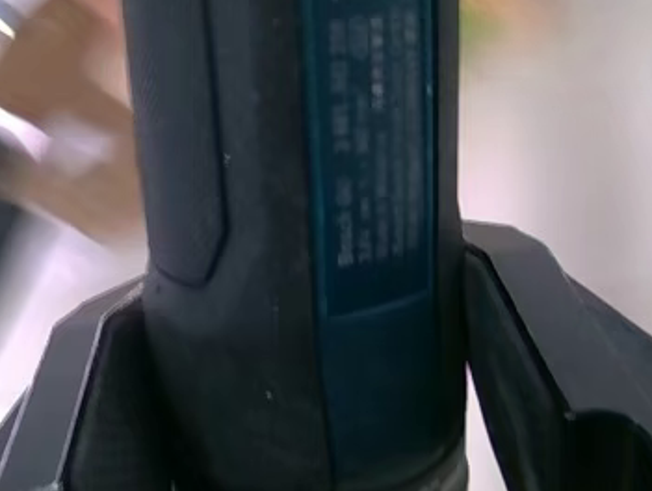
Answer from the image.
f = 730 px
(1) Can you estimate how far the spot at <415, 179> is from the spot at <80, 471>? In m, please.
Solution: 0.038 metres
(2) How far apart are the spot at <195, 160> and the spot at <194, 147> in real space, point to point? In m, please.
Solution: 0.001 metres
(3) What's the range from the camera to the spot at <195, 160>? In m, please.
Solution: 0.063 metres
